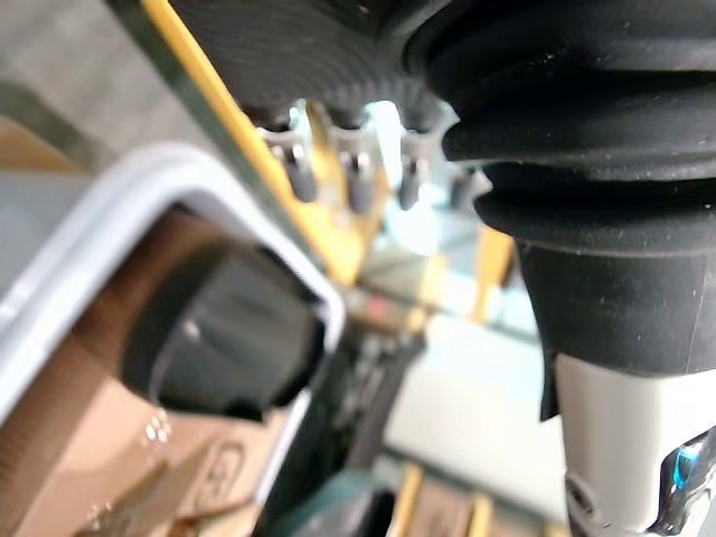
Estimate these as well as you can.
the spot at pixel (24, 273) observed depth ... 17 cm
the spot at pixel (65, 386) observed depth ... 19 cm
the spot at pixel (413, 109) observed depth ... 10 cm
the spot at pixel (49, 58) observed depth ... 51 cm
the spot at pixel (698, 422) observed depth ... 8 cm
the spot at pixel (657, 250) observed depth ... 6 cm
